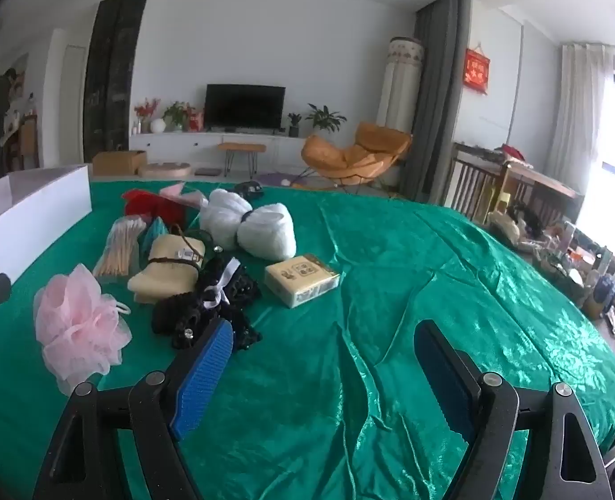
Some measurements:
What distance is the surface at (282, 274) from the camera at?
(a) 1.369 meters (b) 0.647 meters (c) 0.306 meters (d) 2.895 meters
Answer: c
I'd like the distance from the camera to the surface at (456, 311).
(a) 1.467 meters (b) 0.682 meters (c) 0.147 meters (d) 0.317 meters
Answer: d
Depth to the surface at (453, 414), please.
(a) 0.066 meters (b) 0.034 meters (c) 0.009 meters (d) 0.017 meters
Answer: a
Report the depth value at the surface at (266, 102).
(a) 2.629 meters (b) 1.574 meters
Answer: a
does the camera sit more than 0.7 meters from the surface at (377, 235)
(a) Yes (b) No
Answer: b
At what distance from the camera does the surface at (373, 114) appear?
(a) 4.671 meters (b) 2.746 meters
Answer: b
